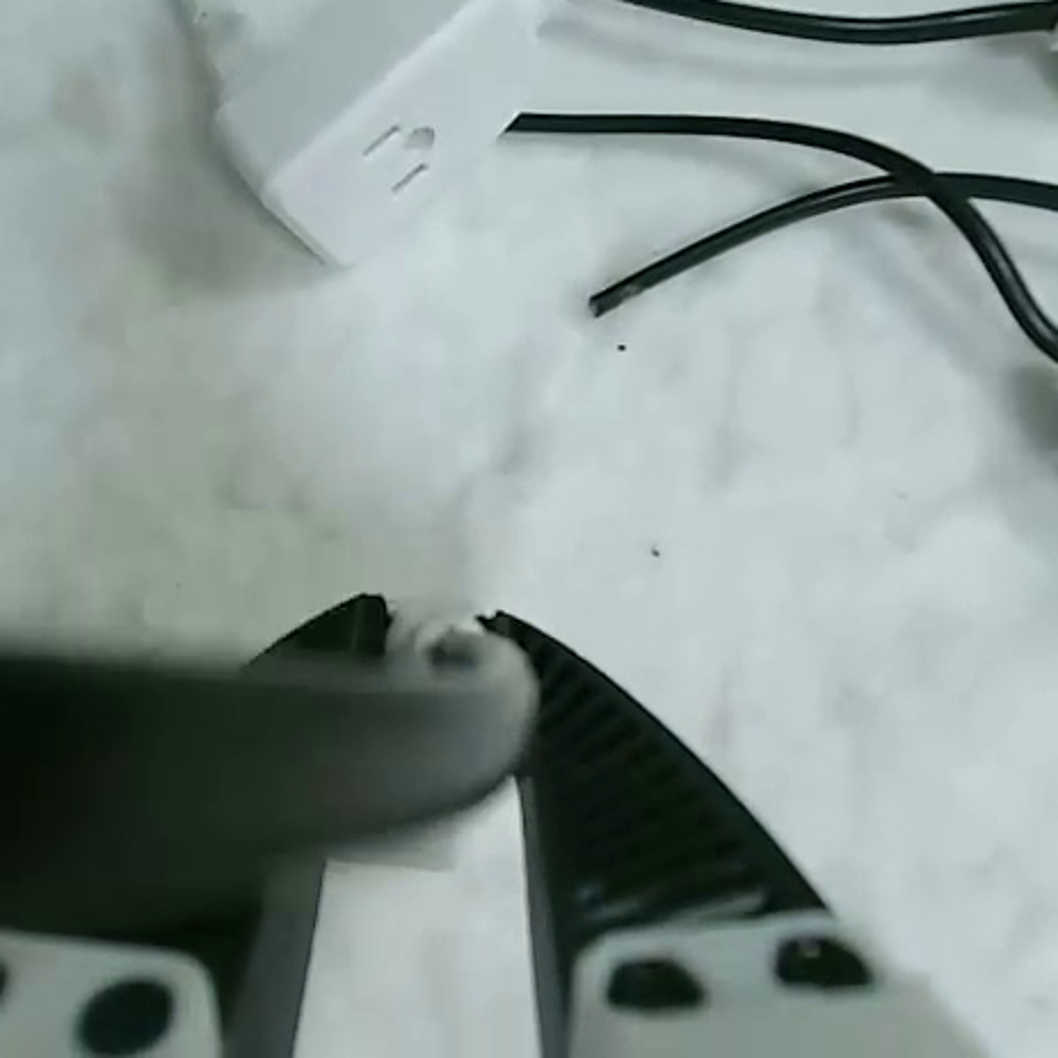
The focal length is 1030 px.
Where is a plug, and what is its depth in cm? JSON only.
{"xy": [355, 115], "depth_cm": 15.3}
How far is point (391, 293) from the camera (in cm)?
18.0
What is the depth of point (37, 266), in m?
0.18
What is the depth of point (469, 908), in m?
0.15
